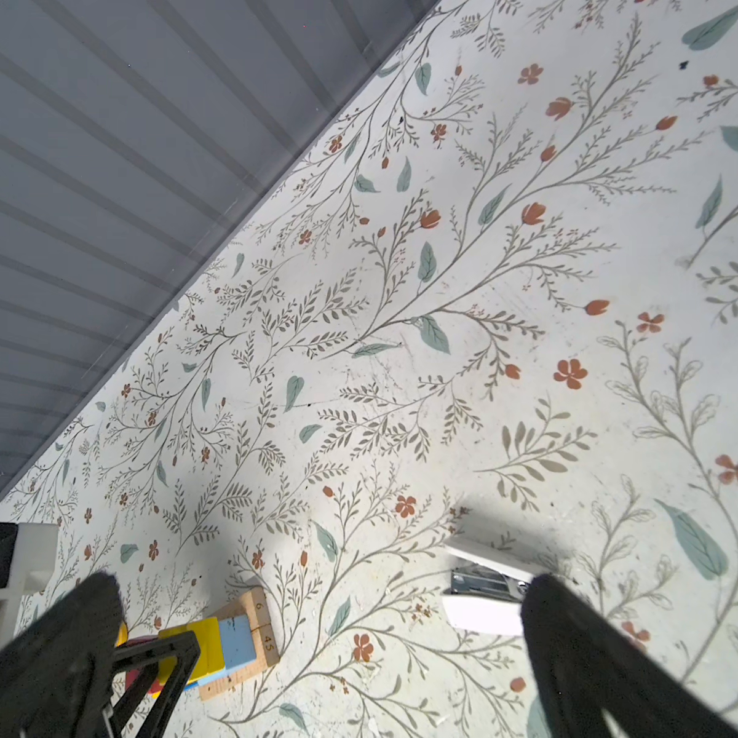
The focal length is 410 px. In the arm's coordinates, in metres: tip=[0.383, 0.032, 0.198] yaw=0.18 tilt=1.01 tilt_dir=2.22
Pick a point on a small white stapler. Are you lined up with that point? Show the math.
Small white stapler: at (488, 593)
Where the gripper would land, going straight down: (498, 562)
Offset right in the image ≈ -0.009 m
Offset up in the image ≈ -0.015 m
Image right, in the arm's axes = (cos(yaw), sin(yaw)) = (cos(0.18), sin(0.18)) = (0.984, 0.179)
Image up, in the arm's axes = (-sin(yaw), cos(yaw)) = (-0.179, 0.984)
Move = offset right × image right + offset up × image up = -0.009 × (0.984, 0.179) + (-0.015) × (-0.179, 0.984) = (-0.006, -0.016) m
Goal = tip + move = (0.383, 0.032) + (-0.006, -0.016) = (0.377, 0.016) m
Length of the move = √((-0.006)² + (-0.016)²) = 0.017 m
Lined up (within 0.02 m)? 0.017 < 0.02, so yes
